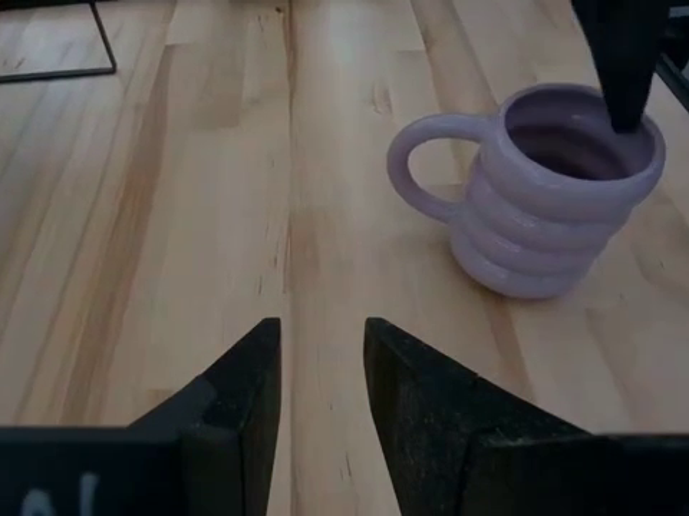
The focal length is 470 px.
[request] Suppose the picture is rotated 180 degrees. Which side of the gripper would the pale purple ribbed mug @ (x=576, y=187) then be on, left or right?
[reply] left
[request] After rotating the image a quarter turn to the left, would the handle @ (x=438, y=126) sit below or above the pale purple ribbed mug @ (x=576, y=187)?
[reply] below
